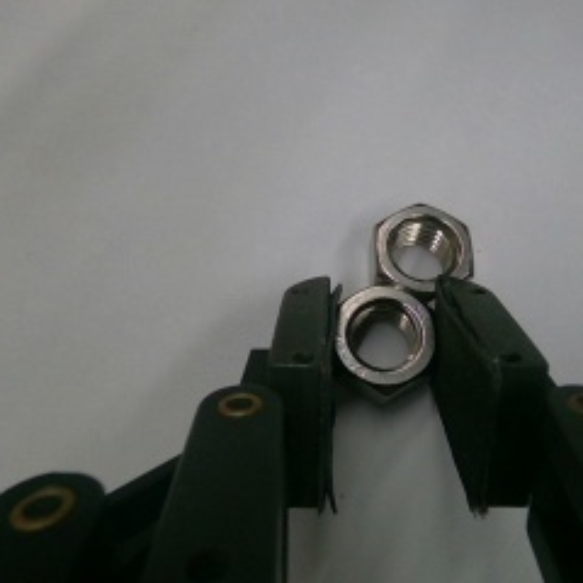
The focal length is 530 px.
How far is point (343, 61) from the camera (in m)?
0.141
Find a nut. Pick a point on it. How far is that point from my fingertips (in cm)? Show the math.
Where the fingertips would meet: pixel (376, 321), depth ≈ 11.2 cm
Nut: pixel (380, 304), depth ≈ 9.2 cm
Forward = object depth - fingertip depth = 9.2 - 11.2 = -2.0 cm
Right of the fingertips ≈ -0.1 cm
Down from the fingertips ≈ -0.4 cm
Straight-line distance = sqrt(forward^2 + right^2 + down^2) = sqrt((-2.0)^2 + (-0.1)^2 + (-0.4)^2) = 2.0 cm
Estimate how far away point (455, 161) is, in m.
0.129
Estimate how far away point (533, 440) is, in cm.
7.2
